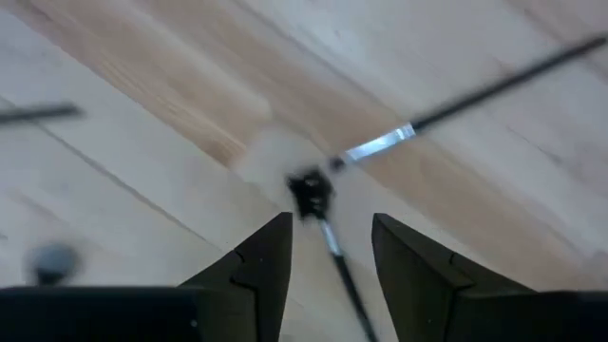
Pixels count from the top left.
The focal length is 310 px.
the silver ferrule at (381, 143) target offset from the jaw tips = right 3.1 cm, up 1.1 cm and forward 7.0 cm
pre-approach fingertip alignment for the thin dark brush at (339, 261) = right 1.0 cm and down 5.7 cm
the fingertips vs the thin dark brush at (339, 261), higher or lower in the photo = higher
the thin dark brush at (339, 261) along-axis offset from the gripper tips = 5.7 cm
